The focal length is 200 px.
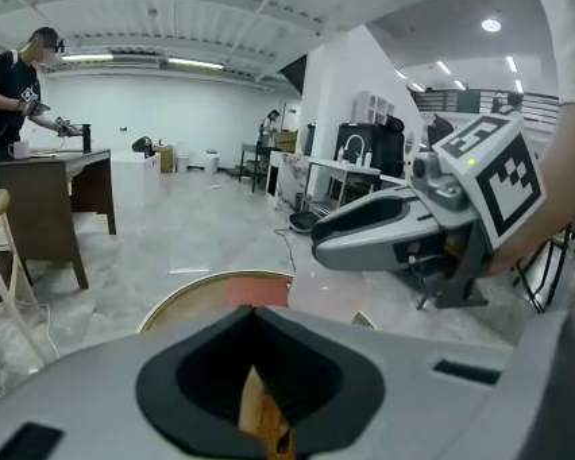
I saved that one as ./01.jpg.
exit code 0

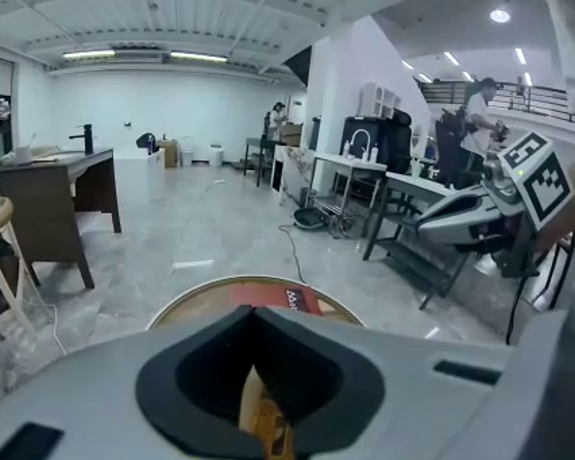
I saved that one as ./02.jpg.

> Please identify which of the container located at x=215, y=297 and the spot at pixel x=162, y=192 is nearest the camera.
The container located at x=215, y=297
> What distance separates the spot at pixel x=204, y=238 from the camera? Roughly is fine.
1.8 m
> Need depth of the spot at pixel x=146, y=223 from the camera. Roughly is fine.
1.8 m
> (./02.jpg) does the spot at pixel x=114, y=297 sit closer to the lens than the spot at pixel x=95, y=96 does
Yes
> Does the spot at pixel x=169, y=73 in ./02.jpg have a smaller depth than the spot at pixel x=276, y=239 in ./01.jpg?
No
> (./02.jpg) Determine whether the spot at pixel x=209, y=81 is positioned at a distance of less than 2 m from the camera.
No
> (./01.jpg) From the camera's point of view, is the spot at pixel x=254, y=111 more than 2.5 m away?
Yes
